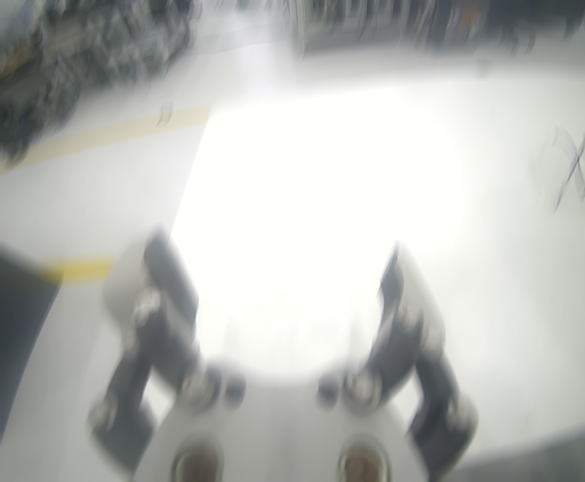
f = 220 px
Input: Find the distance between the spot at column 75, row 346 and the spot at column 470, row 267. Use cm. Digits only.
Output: 151.6
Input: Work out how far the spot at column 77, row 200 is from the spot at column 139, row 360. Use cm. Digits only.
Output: 219.5
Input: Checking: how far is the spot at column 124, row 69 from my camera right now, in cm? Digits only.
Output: 278.1
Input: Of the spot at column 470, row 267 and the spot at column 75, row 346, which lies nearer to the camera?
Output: spot at column 470, row 267
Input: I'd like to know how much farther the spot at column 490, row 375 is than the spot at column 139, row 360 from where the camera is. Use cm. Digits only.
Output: 8.5
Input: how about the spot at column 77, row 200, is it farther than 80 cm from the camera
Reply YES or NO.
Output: YES
